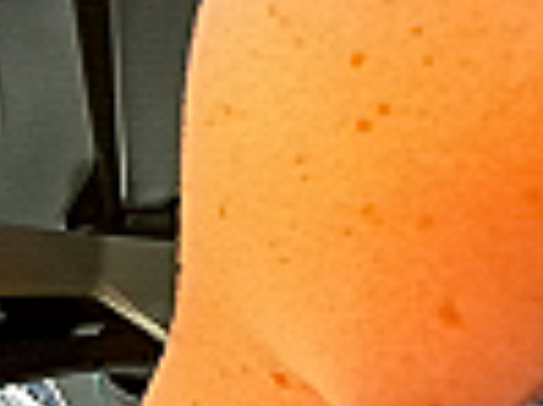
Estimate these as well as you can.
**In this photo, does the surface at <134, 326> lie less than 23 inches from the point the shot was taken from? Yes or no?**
Yes.

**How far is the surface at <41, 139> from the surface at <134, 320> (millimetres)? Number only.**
281

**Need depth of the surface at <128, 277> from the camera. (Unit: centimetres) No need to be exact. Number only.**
30

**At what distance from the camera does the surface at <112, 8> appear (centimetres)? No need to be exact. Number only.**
49

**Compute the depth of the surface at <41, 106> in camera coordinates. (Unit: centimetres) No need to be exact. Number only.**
50

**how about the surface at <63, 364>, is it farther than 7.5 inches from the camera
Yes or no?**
Yes.

